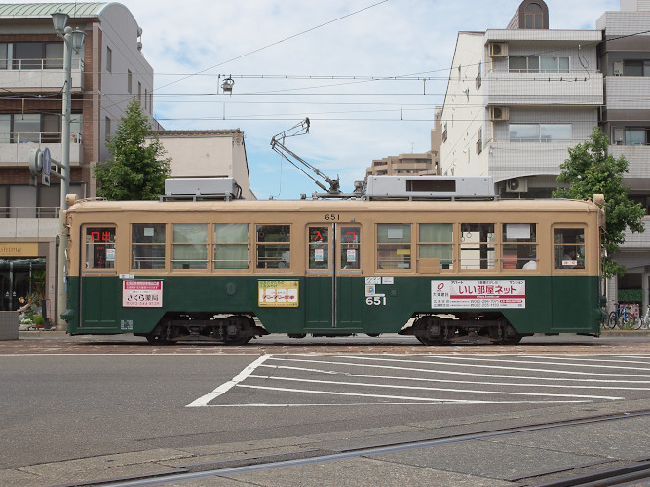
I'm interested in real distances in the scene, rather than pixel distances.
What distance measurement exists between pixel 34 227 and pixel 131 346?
17386 mm

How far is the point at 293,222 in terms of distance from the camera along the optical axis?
16.4 m

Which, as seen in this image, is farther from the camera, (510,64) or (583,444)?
(510,64)

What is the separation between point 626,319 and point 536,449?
24.6 m

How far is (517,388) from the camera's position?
1009cm

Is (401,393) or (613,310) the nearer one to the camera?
(401,393)

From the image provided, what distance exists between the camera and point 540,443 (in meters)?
6.52

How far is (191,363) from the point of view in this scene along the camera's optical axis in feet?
41.9

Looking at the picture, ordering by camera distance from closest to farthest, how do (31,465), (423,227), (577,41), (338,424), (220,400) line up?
1. (31,465)
2. (338,424)
3. (220,400)
4. (423,227)
5. (577,41)

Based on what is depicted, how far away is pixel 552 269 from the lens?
16.3 metres

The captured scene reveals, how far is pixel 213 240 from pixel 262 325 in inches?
80.3

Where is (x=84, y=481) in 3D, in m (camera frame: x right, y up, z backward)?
(-1.60, -1.58, -5.32)

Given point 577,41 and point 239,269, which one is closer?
point 239,269

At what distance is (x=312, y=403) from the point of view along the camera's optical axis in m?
8.96

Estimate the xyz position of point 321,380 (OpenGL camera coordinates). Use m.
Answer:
(-0.05, -1.87, -10.92)

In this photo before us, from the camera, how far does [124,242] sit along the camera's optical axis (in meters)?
16.6

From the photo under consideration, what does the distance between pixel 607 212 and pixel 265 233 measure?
1568 centimetres

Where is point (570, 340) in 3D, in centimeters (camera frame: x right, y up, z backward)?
(619, -244, -2004)

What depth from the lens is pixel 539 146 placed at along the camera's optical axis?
33902mm

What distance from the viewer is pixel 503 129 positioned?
1365 inches

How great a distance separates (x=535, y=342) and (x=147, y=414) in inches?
478

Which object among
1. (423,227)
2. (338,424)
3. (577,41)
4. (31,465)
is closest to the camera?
(31,465)

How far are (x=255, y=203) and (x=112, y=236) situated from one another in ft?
10.1
